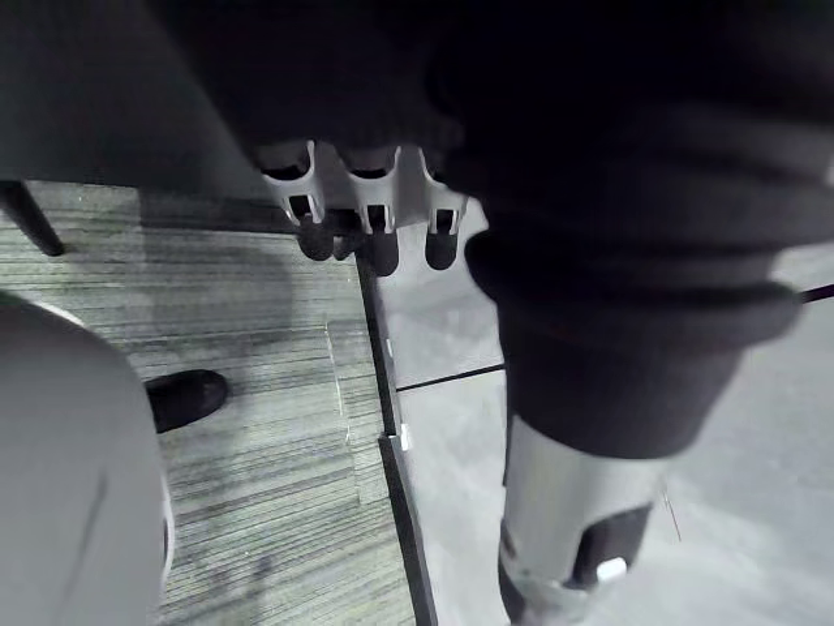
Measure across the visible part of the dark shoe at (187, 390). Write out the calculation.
True size ≈ 6.6 cm
Edges: (183, 372), (195, 420)
Size in the image = √((195 − 183)² + (420 − 372)²) = 49 px
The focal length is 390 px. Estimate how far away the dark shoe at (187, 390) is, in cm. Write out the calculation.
Depth = focal length × true size ÷ size in the image = 390 × 6.6 ÷ 49 = 52.5 cm
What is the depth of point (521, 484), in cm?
6.9
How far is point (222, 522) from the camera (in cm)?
53.3
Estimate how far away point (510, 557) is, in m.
0.077
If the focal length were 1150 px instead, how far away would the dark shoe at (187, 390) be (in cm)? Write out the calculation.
Depth = focal length × true size ÷ size in the image = 1150 × 6.6 ÷ 49 = 154.9 cm
